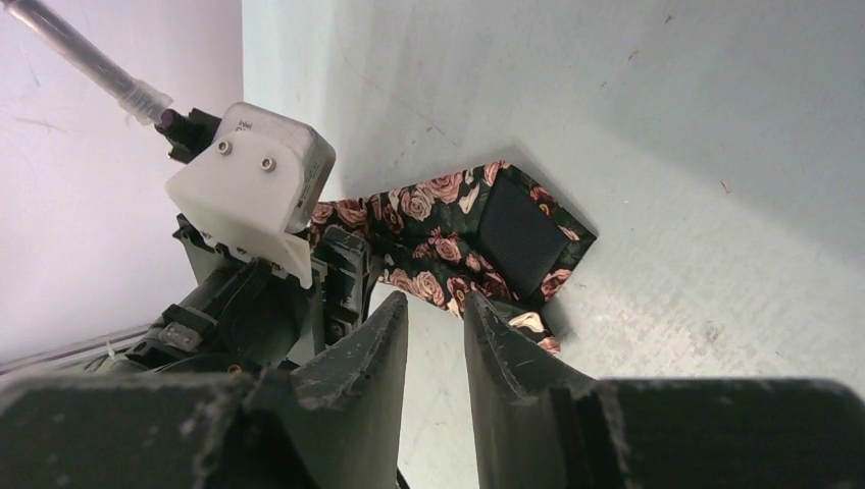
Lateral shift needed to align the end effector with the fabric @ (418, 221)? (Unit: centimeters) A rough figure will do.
1 left
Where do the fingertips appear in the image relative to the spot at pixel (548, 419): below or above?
above
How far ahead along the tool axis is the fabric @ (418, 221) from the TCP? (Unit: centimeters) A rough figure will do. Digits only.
11
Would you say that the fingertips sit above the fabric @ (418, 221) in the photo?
no
